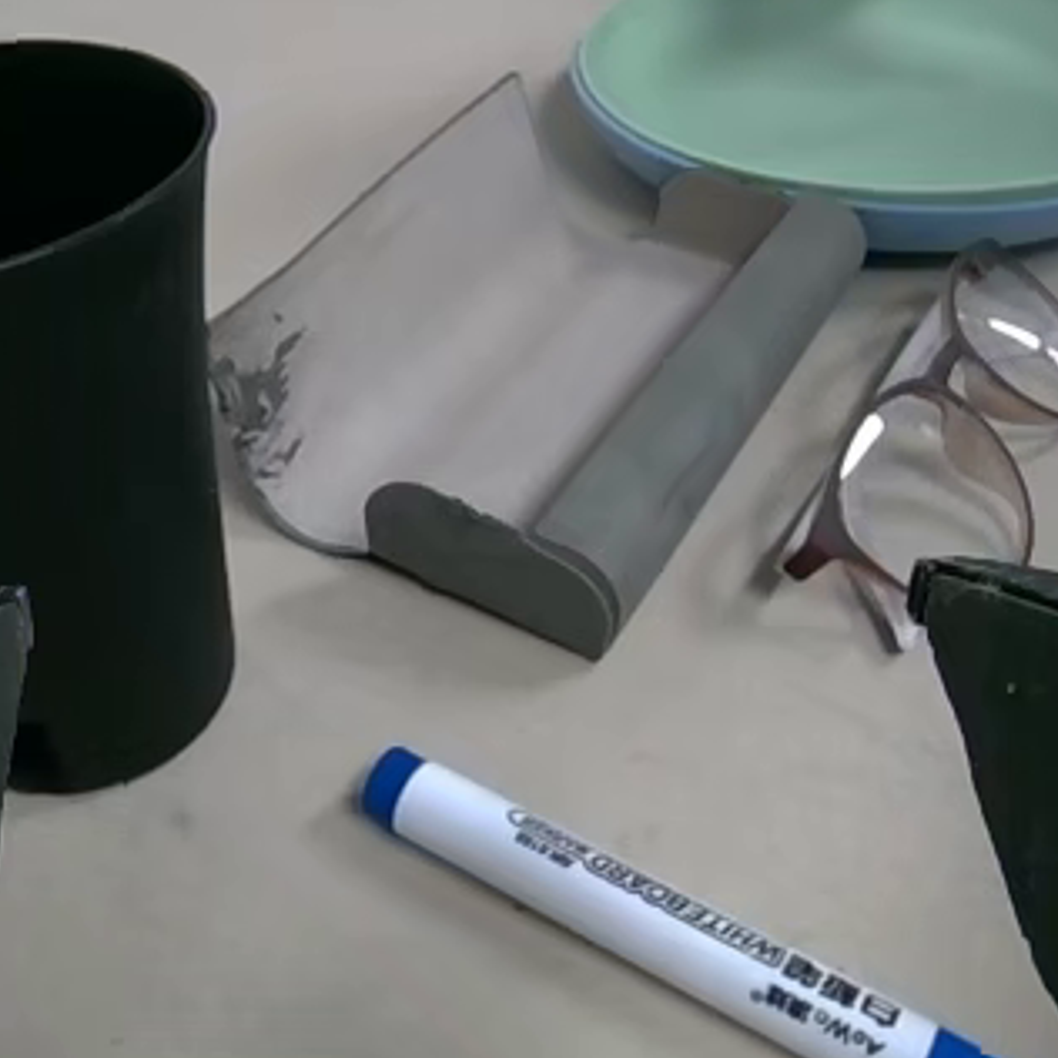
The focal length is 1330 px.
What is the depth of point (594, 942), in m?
0.205
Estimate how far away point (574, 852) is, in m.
0.208
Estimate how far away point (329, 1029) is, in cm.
20.1
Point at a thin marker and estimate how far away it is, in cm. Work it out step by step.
Position in the image: (684, 942)
Edge pixels: (732, 1017), (772, 943)
Apparent size = sqrt((772 - 732)**2 + (1017 - 943)**2) = 84 px
Actual size ~ 1.2 cm
Distance = focal length * actual size / apparent size = 1330 * 1.2 / 84 = 19.0 cm
